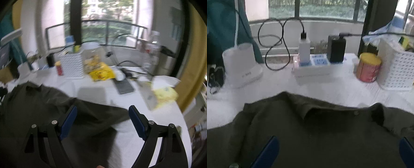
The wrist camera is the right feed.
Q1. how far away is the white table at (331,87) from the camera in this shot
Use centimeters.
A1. 33.5 cm

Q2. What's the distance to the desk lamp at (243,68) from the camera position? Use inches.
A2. 14.0 in

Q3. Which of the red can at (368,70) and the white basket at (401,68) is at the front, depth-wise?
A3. the white basket

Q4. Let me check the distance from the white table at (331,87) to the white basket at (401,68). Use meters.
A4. 0.173 m

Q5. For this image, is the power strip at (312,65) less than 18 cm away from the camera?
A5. nope

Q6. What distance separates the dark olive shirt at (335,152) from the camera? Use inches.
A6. 8.0 in

